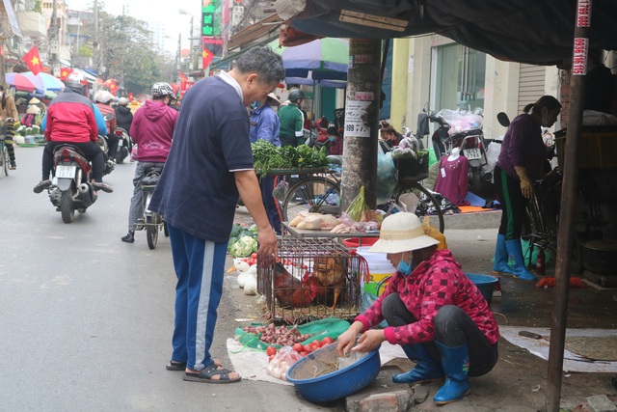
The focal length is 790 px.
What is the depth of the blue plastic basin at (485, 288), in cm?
674.4
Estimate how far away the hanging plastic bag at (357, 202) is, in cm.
813.3
